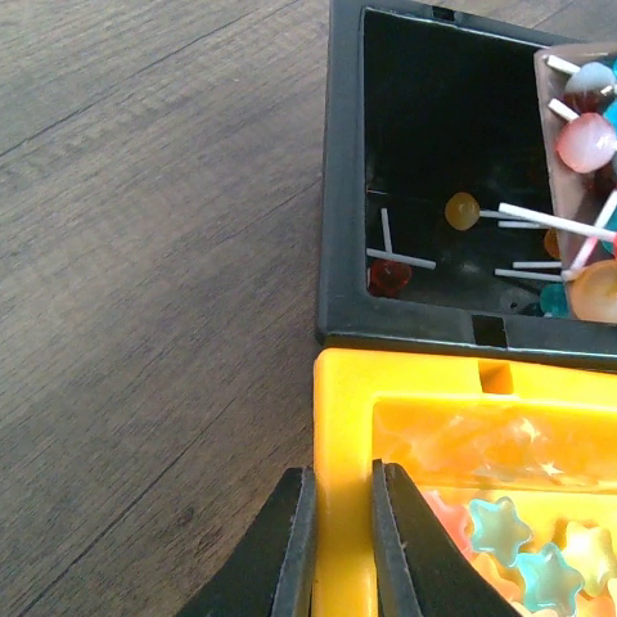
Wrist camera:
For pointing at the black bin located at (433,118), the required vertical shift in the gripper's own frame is up.
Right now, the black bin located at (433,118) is 146 mm from the gripper tips.
